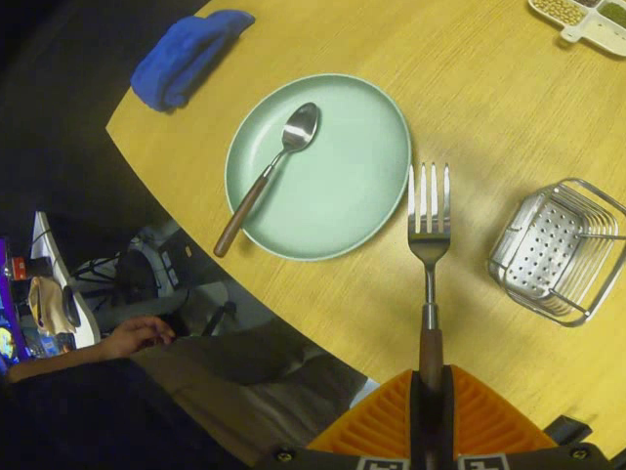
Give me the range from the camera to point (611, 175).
192 mm.

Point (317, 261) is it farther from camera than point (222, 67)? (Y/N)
N

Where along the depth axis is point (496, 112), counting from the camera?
It's about 248 mm away.

